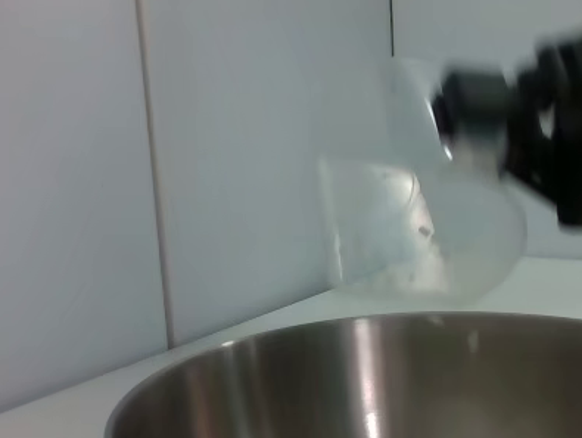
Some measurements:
Of the spot at pixel 576,313 and the spot at pixel 351,409, the one nearer the lens is the spot at pixel 351,409.
Of the spot at pixel 295,16 and the spot at pixel 173,120, the one nearer the lens is the spot at pixel 173,120.
Of the spot at pixel 288,336 and the spot at pixel 30,316, the one nearer the lens is the spot at pixel 288,336.
In camera coordinates, the spot at pixel 224,131 has a depth of 73.7 centimetres.
